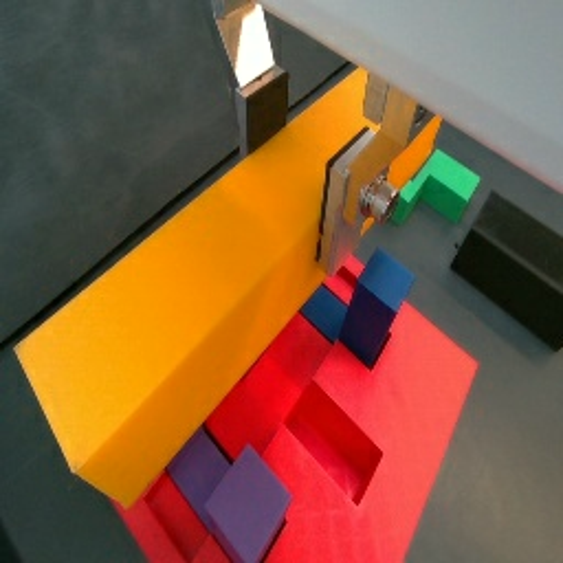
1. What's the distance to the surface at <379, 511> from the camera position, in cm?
Measured from the camera, the surface at <379, 511> is 21.6 cm away.
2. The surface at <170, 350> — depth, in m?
From where the picture was taken, the surface at <170, 350> is about 0.098 m away.
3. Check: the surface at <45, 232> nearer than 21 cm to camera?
no
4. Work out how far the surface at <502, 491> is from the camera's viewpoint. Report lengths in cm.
The surface at <502, 491> is at a depth of 28.1 cm.
